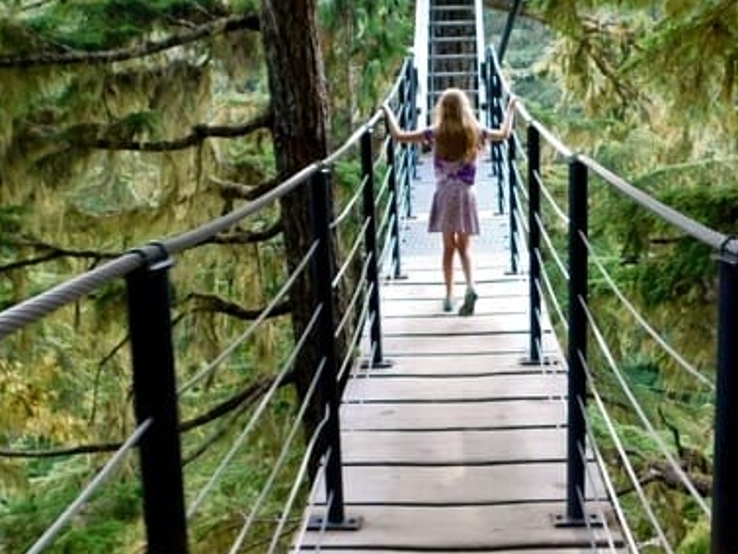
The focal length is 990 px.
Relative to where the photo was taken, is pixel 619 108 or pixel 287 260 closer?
pixel 287 260

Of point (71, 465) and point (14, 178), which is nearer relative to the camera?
point (14, 178)

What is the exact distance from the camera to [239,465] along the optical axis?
5882 millimetres

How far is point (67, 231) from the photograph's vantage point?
5.48m

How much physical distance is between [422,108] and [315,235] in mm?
6324

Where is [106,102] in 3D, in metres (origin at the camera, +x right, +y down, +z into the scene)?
(-1.37, -0.91, 5.27)

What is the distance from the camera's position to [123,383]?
7.52 m

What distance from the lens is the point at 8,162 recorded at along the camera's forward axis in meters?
4.93

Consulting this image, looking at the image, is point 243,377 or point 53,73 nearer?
point 53,73

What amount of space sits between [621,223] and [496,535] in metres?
1.27

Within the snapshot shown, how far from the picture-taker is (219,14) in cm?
546

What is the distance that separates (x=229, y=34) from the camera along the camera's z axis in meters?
5.55

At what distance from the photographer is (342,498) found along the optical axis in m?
3.27

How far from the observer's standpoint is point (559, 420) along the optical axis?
13.0ft

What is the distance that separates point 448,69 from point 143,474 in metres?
12.5

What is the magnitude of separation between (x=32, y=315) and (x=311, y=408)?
431cm

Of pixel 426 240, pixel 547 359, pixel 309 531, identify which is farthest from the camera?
pixel 426 240

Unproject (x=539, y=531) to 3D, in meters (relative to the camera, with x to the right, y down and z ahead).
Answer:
(0.53, 0.80, 3.07)

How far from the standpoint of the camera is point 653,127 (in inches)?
342

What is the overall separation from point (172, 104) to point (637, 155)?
575 centimetres

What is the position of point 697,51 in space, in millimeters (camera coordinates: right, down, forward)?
(1460, -999, 4358)

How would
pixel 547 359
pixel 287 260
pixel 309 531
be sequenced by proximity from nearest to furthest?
pixel 309 531, pixel 547 359, pixel 287 260

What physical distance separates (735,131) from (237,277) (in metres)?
3.36
